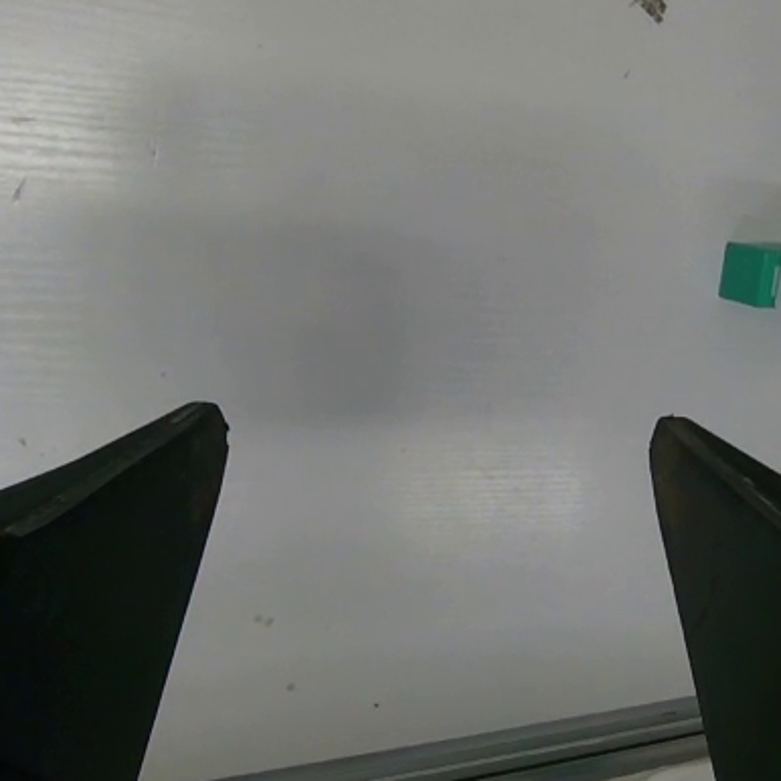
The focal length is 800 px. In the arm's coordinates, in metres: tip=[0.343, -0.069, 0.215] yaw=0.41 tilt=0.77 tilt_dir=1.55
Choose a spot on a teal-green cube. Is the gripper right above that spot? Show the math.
Teal-green cube: at (751, 266)
Spot straight below the gripper: (271, 291)
Error right in the picture ≈ 0.234 m
Error up in the picture ≈ 0.005 m
Picture right, in the arm's axes = (cos(yaw), sin(yaw)) = (cos(0.41), sin(0.41)) = (0.917, 0.399)
Picture up, in the arm's axes = (-sin(yaw), cos(yaw)) = (-0.399, 0.917)
Move = error right × picture right + error up × picture up = 0.234 × (0.917, 0.399) + 0.005 × (-0.399, 0.917) = (0.213, 0.098) m
Goal = tip + move = (0.343, -0.069) + (0.213, 0.098) = (0.556, 0.029) m
Distance to move = √(0.213² + 0.098²) = 0.234 m
Lined up (within 0.02 m)? 0.234 ≥ 0.02, so no
